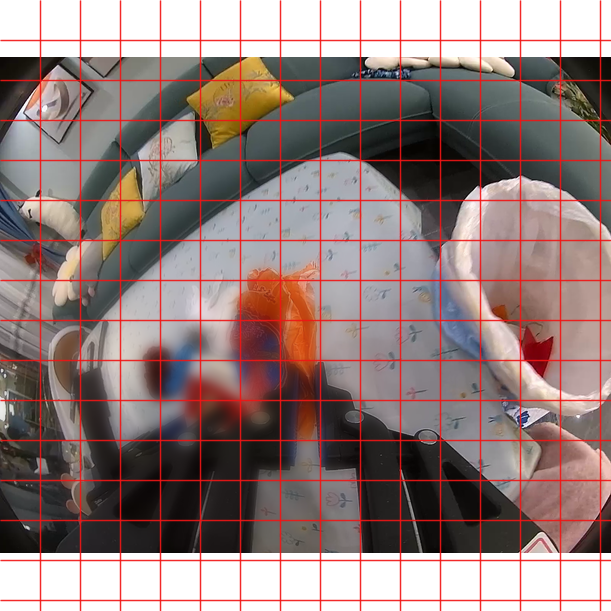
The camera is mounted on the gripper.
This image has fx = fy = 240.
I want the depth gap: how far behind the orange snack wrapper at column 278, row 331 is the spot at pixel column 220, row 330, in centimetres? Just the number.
12.8

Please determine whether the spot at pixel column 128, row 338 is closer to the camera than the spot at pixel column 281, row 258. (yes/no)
No.

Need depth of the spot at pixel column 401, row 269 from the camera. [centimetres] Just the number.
21.9

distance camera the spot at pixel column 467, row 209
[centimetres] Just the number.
17.4

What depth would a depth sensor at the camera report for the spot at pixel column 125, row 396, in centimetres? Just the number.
36.2

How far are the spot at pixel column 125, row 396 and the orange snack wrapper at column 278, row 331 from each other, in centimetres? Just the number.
45.8

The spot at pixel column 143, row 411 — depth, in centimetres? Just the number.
31.7

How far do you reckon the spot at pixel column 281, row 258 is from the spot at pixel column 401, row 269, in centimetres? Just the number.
14.9

